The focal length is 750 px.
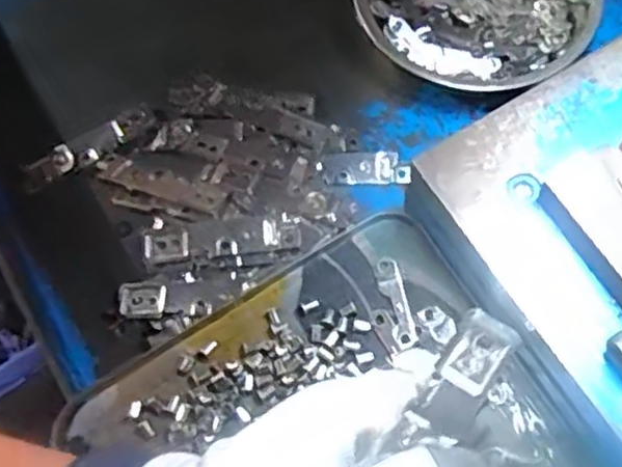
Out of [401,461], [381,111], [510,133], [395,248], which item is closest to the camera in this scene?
[401,461]

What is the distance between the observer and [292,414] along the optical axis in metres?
0.27

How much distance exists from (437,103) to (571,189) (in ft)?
0.57

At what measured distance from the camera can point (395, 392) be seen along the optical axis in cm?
25.5

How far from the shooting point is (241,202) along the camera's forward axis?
43.9cm

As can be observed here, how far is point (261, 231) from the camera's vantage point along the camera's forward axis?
1.385ft

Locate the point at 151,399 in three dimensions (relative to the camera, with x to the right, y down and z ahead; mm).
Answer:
(-74, 77, 361)

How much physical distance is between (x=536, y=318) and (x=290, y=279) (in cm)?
12.4

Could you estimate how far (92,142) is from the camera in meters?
0.48

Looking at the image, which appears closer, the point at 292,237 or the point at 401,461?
the point at 401,461

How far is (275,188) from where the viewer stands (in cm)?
44.2

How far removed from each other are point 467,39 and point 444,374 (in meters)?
0.26

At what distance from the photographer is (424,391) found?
25.1 cm

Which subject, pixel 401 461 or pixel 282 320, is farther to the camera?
pixel 282 320

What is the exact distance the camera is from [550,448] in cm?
33.4

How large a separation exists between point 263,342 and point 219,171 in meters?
0.13

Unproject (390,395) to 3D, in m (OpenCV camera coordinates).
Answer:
(0.027, 0.055, 0.255)

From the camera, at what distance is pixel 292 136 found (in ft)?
1.52

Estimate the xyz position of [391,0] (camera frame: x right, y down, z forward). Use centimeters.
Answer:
(5.2, -15.1, 47.6)

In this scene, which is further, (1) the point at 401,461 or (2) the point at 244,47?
(2) the point at 244,47

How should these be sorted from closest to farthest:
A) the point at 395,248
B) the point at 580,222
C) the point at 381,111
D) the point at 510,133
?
the point at 580,222 < the point at 510,133 < the point at 395,248 < the point at 381,111

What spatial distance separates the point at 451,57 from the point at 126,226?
8.72 inches

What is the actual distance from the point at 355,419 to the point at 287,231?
18.4 centimetres
